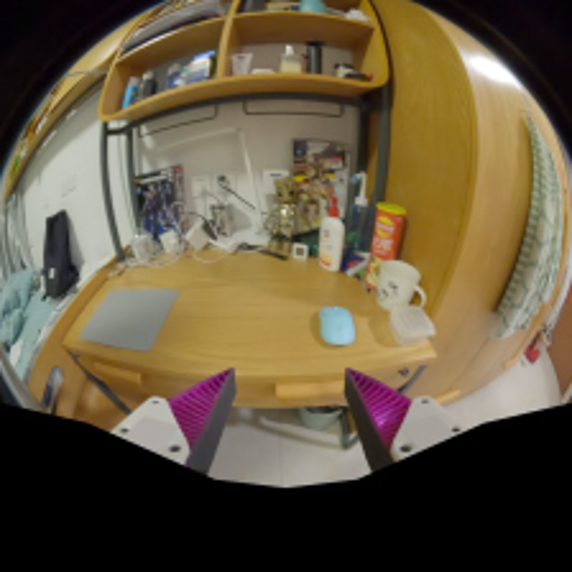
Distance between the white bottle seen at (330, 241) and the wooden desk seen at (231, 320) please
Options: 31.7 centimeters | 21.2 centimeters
31.7 centimeters
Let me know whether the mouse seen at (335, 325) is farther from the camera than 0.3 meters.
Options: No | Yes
Yes
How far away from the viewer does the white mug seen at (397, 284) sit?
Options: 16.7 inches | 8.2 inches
16.7 inches
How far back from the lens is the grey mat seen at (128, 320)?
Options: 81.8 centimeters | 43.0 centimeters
43.0 centimeters
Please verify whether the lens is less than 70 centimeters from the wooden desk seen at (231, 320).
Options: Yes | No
Yes
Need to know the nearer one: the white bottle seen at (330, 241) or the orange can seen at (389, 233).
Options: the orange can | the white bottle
the orange can
